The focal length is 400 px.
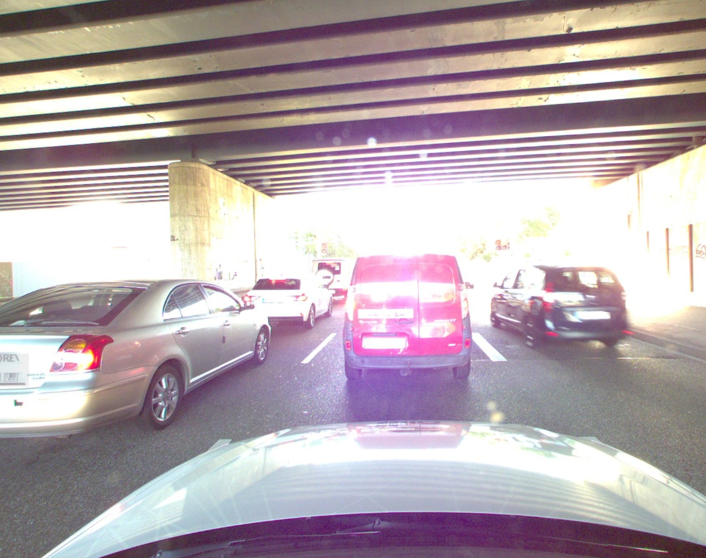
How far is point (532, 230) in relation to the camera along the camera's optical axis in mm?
65579

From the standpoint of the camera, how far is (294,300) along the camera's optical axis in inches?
403

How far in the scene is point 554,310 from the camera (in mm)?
6404

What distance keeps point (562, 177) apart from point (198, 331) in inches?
679

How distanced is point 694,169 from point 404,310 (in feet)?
37.0

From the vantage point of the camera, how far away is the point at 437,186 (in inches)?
731

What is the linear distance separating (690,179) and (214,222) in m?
14.9

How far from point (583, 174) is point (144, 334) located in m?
17.4

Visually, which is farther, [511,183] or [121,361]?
[511,183]

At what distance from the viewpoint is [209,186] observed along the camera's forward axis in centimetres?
1364

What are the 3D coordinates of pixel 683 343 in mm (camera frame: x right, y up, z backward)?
(5827, -1132, -6384)

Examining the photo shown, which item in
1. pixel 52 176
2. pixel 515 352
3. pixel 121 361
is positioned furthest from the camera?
pixel 52 176

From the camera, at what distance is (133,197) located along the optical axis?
21817 millimetres

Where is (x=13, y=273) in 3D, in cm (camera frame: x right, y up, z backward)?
(-2264, 45, -3026)

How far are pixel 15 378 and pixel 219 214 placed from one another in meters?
11.5

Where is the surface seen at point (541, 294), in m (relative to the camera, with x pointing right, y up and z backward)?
(3.34, -0.26, -6.66)

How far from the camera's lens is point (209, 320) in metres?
5.08

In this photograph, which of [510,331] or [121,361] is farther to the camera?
[510,331]

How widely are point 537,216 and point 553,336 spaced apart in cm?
6597

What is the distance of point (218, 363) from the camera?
5.32 m

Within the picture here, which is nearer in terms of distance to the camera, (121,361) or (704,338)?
(121,361)

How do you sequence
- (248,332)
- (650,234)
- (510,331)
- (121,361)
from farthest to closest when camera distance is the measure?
1. (650,234)
2. (510,331)
3. (248,332)
4. (121,361)

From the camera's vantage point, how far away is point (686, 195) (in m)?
10.8
